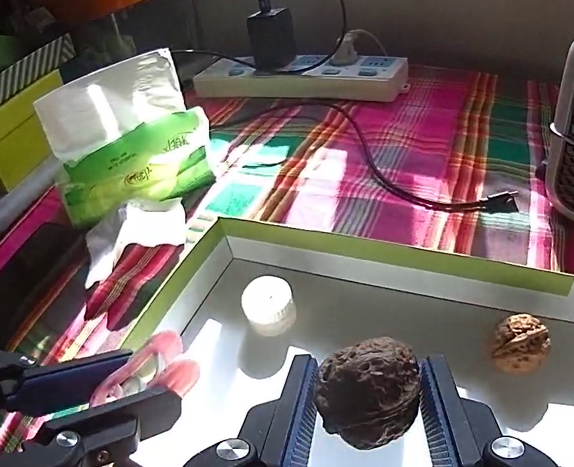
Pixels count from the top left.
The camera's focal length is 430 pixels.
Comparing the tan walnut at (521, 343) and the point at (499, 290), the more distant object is the point at (499, 290).
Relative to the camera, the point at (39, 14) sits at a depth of 21.0in.
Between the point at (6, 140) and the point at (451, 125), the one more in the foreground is the point at (451, 125).
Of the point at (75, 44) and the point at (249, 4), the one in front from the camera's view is the point at (75, 44).
